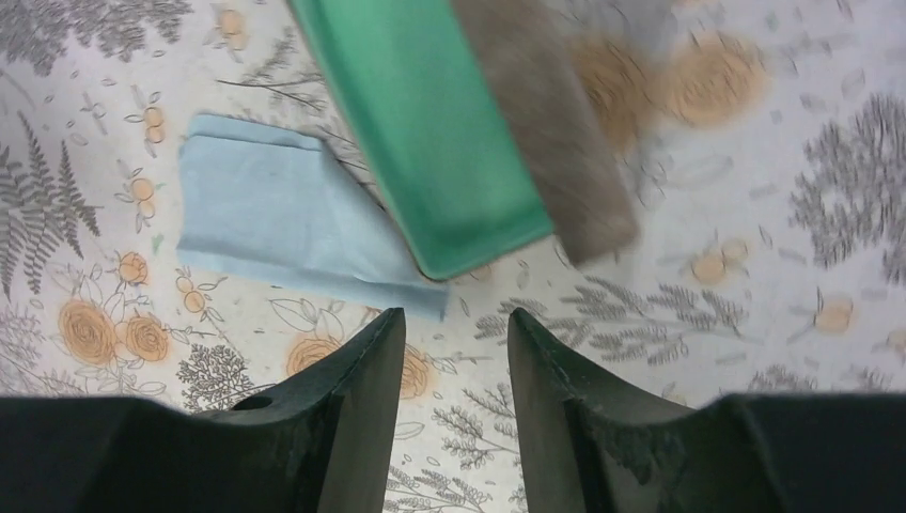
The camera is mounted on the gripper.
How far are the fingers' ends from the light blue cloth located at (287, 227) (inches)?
My estimate: 4.2 in.

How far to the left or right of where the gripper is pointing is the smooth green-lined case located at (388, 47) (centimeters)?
2.6 cm to the left, roughly.

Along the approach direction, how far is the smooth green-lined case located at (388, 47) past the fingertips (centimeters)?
The smooth green-lined case located at (388, 47) is 9.6 cm ahead.

